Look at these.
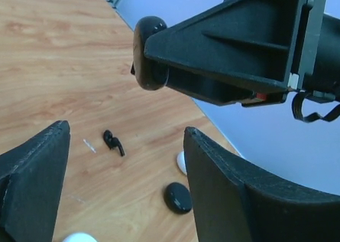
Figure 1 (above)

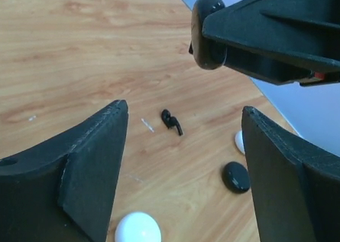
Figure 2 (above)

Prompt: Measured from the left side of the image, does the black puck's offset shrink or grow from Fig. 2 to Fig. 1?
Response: Shrink.

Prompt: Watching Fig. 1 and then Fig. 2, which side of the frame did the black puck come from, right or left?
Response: Left.

